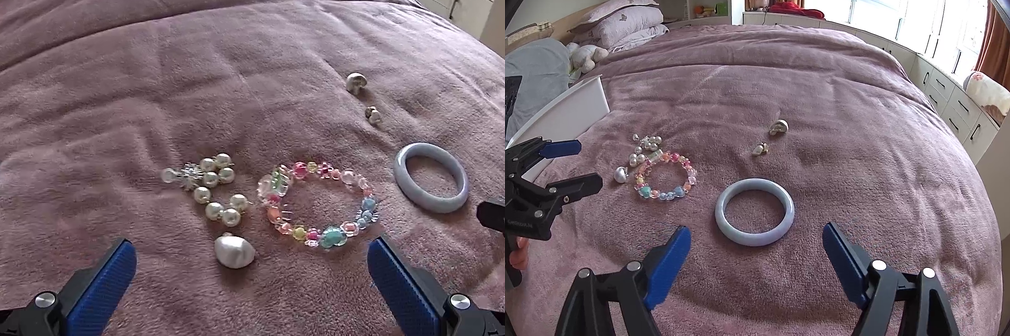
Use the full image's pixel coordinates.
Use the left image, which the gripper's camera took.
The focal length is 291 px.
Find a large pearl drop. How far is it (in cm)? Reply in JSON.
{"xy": [234, 251], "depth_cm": 15.8}
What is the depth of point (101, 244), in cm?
16.2
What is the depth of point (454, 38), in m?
0.406
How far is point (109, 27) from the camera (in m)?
0.379
